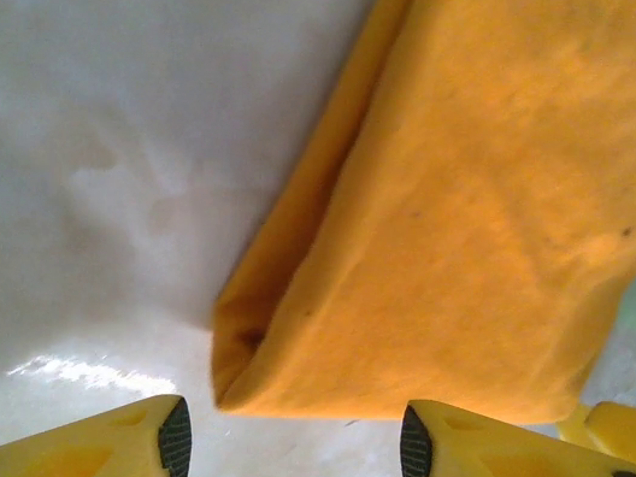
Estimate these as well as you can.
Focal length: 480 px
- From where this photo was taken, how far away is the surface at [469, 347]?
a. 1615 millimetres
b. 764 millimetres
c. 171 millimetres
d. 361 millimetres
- c. 171 millimetres
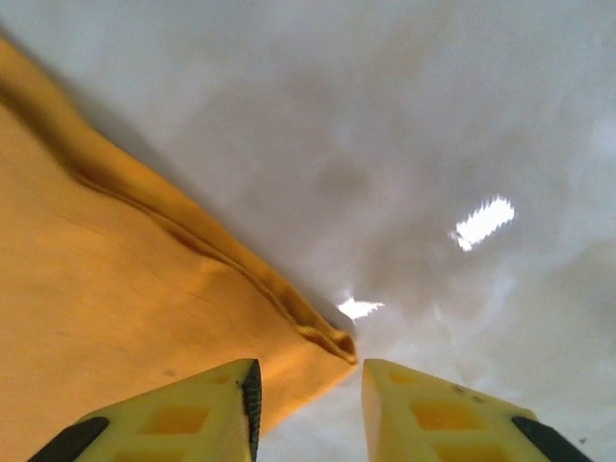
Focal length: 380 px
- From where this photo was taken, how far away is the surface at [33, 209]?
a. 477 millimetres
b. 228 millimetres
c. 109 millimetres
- c. 109 millimetres
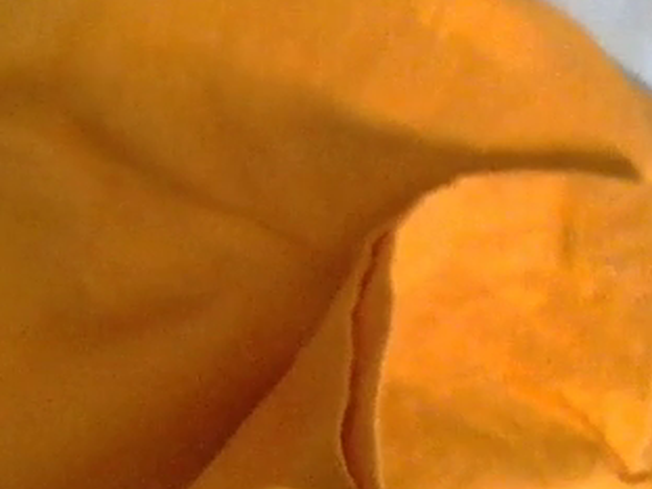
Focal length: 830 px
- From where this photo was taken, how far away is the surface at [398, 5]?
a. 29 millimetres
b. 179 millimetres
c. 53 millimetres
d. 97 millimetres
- b. 179 millimetres
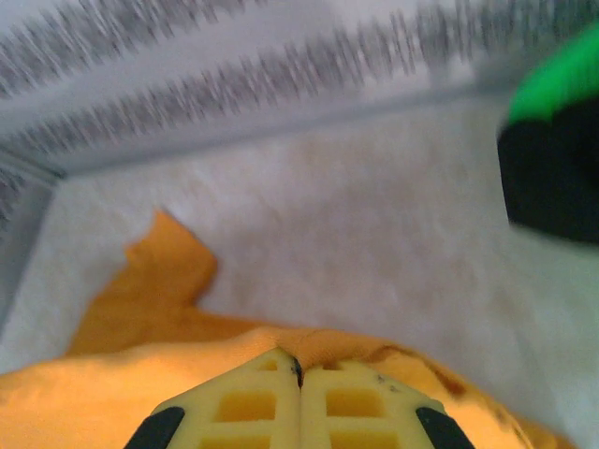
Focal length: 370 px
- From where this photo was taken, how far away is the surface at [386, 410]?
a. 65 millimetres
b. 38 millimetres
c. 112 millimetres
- a. 65 millimetres
